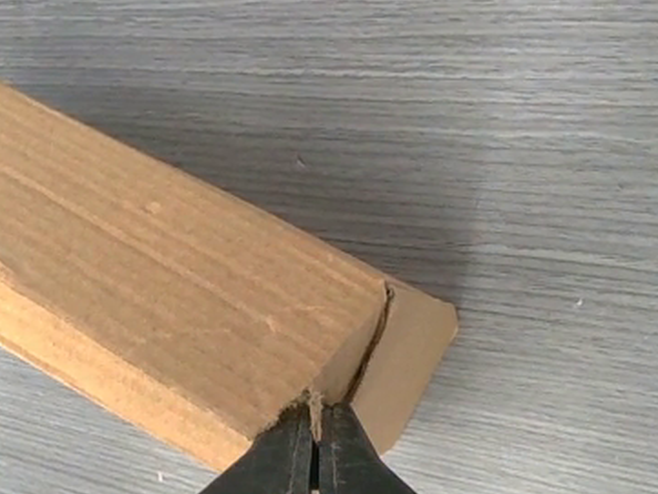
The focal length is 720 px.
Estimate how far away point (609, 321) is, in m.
0.214
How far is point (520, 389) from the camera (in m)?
0.227
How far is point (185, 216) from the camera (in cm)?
15.2
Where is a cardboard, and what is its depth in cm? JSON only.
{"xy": [157, 294], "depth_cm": 13.7}
